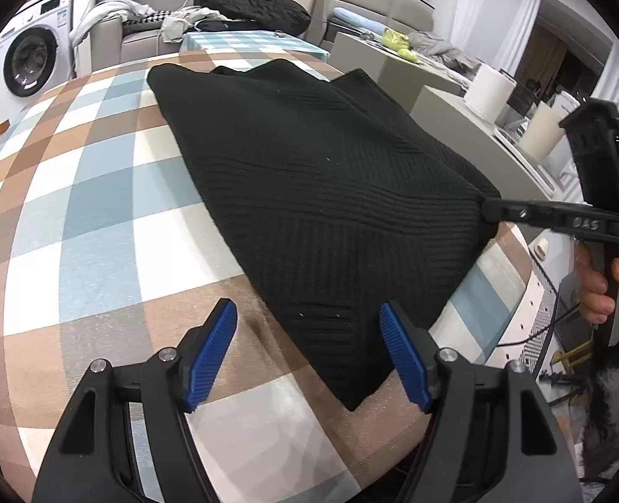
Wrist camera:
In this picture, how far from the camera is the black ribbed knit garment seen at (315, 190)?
Approx. 7.0 inches.

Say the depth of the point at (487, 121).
Approx. 18.6 inches.

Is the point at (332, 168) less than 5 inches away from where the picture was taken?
No.

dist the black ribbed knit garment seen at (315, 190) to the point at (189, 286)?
Approx. 4.2 inches.

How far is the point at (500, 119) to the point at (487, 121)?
Approx. 2.7 inches.

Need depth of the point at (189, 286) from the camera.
Approx. 6.0 inches.

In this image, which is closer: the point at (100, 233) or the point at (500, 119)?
The point at (100, 233).

